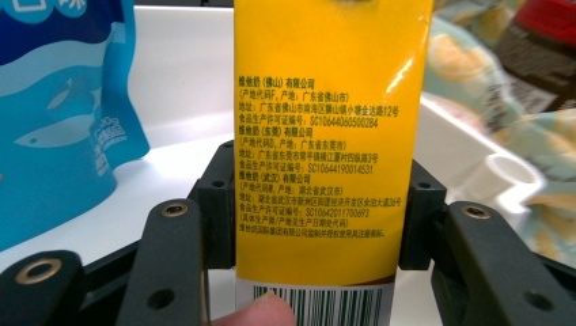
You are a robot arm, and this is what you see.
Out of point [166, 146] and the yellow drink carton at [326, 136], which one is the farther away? Comparing how far point [166, 146] and the yellow drink carton at [326, 136] are from the camera, the farther is point [166, 146].
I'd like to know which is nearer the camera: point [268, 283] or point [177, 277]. Of point [268, 283] and point [177, 277], the one in front from the camera's view is point [177, 277].
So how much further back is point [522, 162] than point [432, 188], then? Point [522, 162] is farther from the camera than point [432, 188] by 3.2 cm.
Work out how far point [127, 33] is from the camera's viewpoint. From where the picture was taken, point [127, 33] is about 13.9 cm away.
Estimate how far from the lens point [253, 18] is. Point [253, 18] has a depth from the camera of 6.8 cm.
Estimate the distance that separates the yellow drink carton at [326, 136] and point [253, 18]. In the real scene, the yellow drink carton at [326, 136] and point [253, 18] are separated by 3.3 cm, point to point.
